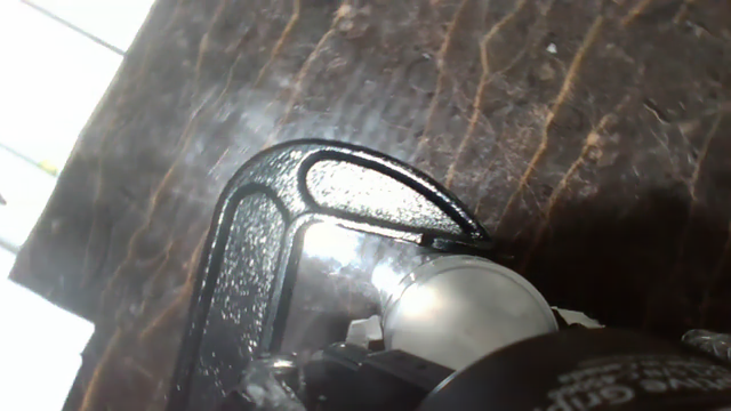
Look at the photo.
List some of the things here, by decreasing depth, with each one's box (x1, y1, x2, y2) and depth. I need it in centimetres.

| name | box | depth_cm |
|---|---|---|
| black metal part | [168, 139, 491, 411] | 26.0 |
| silver metal cylinder | [383, 256, 557, 370] | 19.5 |

